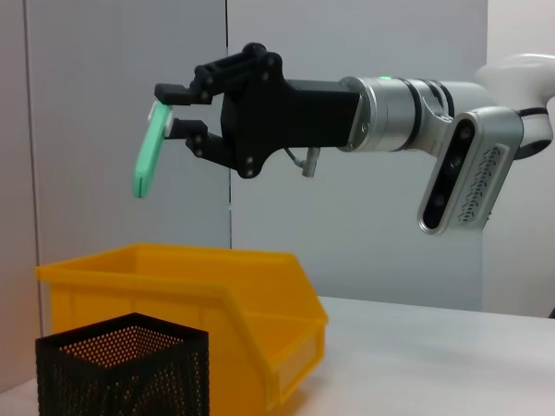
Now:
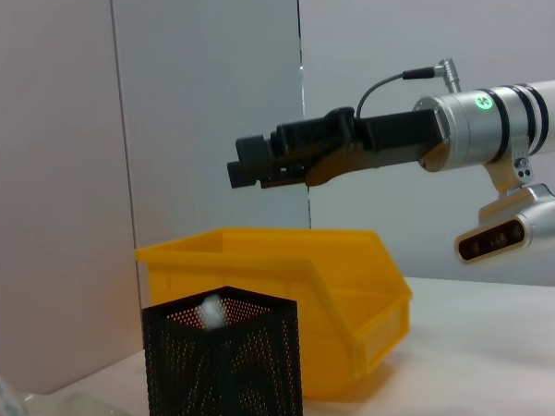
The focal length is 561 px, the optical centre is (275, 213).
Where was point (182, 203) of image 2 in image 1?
[93, 217]
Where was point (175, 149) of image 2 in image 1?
[89, 159]
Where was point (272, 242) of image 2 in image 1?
[189, 262]
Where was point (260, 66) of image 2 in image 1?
[185, 77]
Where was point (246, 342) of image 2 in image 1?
[150, 379]
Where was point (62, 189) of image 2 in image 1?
out of view
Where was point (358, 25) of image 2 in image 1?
[285, 43]
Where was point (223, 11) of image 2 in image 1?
[146, 18]
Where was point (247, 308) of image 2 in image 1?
[156, 337]
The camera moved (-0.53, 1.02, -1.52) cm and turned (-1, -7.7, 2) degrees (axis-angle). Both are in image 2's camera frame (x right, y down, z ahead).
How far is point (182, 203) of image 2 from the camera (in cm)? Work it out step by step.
Match in image 1: (93, 217)
Lens distortion: small
Corrected for the turn = (93, 217) rotated by (1, 7.7, -2) degrees = (173, 212)
Shift in x = 173 - 182 = -9 px, too small to triangulate
Depth ≈ 66.6 cm
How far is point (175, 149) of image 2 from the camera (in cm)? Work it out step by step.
Match in image 1: (89, 159)
Lens distortion: small
Corrected for the turn = (89, 159) rotated by (1, 7.7, -2) degrees = (167, 156)
Shift in x = 167 - 175 = -8 px, too small to triangulate
Depth ≈ 65.7 cm
